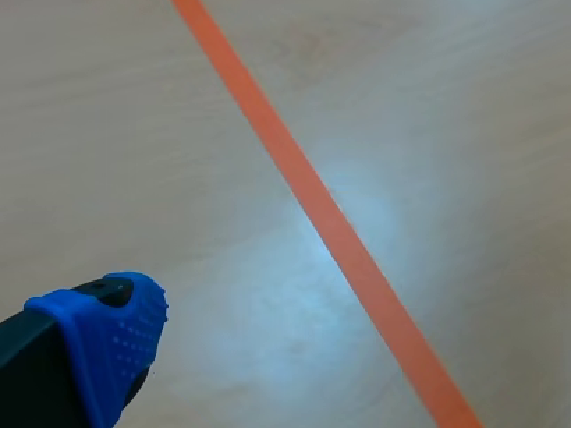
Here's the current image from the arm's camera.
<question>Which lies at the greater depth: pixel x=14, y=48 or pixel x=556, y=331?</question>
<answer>pixel x=14, y=48</answer>
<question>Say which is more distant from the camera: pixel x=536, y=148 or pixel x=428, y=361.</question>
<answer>pixel x=536, y=148</answer>
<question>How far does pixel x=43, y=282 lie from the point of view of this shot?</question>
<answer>~0.281 m</answer>
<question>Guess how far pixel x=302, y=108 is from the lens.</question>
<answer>~0.357 m</answer>
